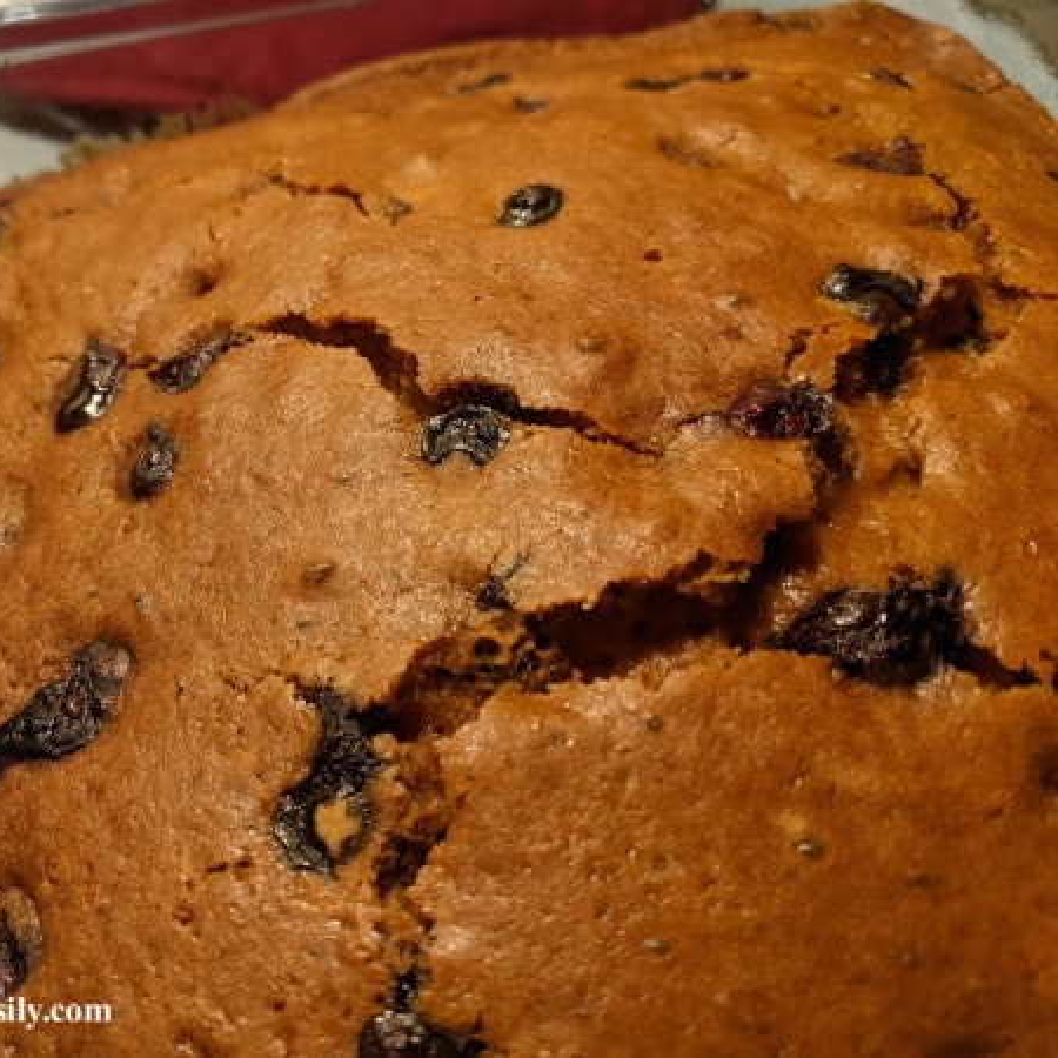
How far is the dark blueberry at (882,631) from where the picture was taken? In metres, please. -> approx. 0.197 m
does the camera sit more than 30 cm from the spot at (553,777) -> no
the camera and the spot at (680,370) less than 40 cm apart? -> yes
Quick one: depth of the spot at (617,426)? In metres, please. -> approx. 0.207 m
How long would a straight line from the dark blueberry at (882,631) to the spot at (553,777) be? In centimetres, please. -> approx. 3.6 cm
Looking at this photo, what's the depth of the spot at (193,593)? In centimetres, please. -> approx. 21.4 cm
